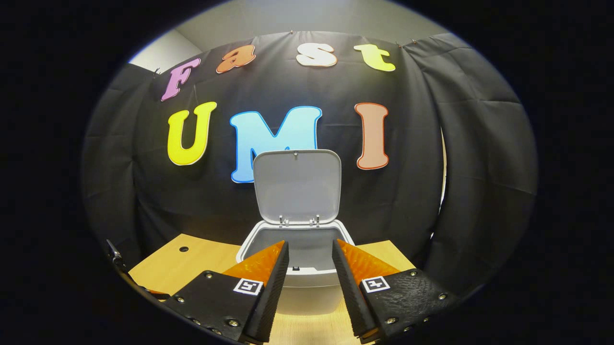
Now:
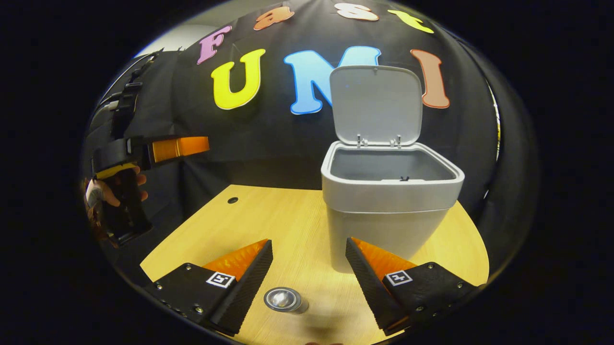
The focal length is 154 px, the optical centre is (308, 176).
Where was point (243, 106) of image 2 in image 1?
[192, 165]
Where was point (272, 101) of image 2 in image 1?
[217, 163]
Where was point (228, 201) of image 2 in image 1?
[180, 249]
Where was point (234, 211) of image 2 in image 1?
[185, 259]
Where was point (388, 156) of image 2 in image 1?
[309, 232]
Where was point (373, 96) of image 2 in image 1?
[293, 181]
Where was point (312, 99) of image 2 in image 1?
[250, 169]
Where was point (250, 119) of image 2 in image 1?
[197, 178]
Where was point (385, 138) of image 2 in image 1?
[305, 218]
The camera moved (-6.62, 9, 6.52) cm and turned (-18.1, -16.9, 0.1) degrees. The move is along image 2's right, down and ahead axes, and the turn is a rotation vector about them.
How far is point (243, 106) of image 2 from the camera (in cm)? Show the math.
Match in image 1: (192, 165)
Lens distortion: too large to triangulate
Estimated depth: about 53.5 cm
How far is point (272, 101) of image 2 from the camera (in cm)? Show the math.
Match in image 1: (217, 163)
Lens distortion: too large to triangulate
Estimated depth: about 50.0 cm
